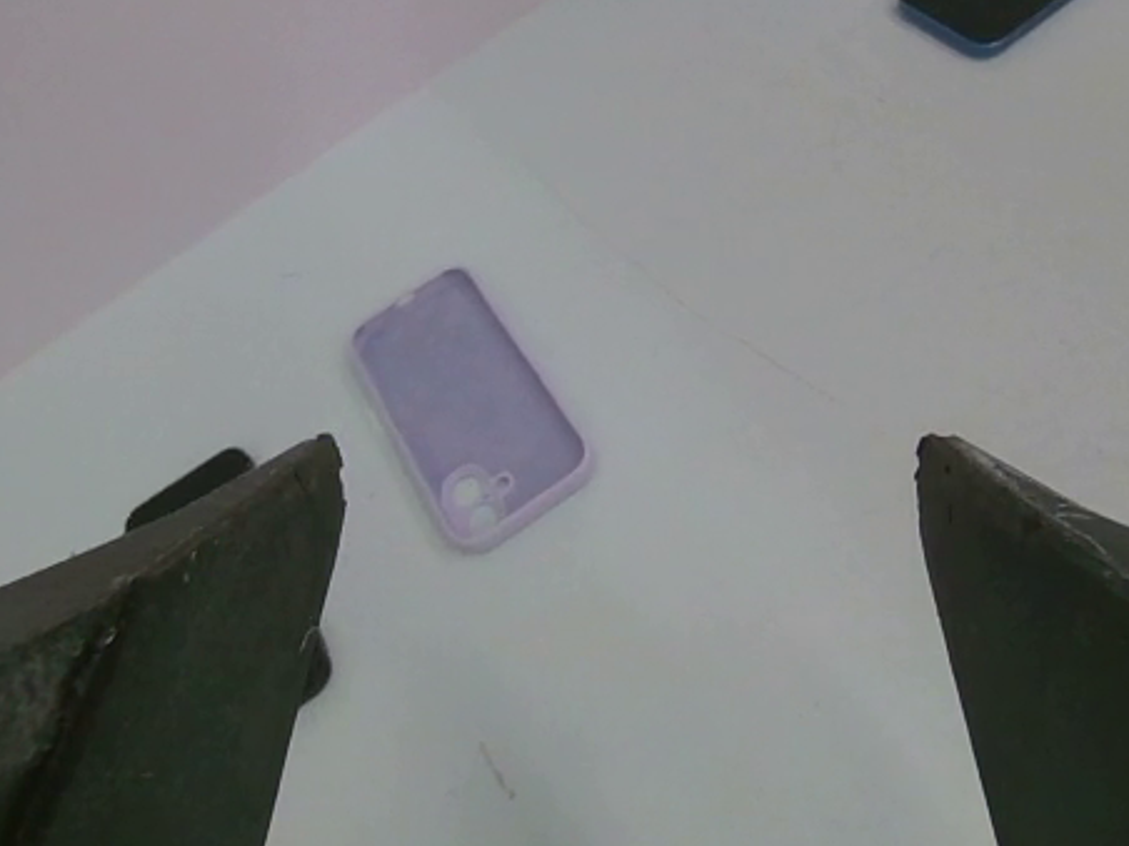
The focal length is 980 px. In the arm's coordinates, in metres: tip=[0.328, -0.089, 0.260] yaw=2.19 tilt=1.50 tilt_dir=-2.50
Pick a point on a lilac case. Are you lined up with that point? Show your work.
Lilac case: at (488, 442)
Spot straight below the gripper: (830, 779)
Gap right in the picture ≈ -0.140 m
Gap up in the picture ≈ 0.152 m
Picture right, in the arm's axes = (cos(yaw), sin(yaw)) = (cos(2.19), sin(2.19)) = (-0.580, 0.814)
Picture up, in the arm's axes = (-sin(yaw), cos(yaw)) = (-0.814, -0.580)
Move = gap right × picture right + gap up × picture up = -0.140 × (-0.580, 0.814) + 0.152 × (-0.814, -0.580) = (-0.043, -0.202) m
Goal = tip + move = (0.328, -0.089) + (-0.043, -0.202) = (0.285, -0.291) m
Distance to move = √((-0.043)² + (-0.202)²) = 0.207 m
Lined up (within 0.02 m)? 0.207 ≥ 0.02, so no
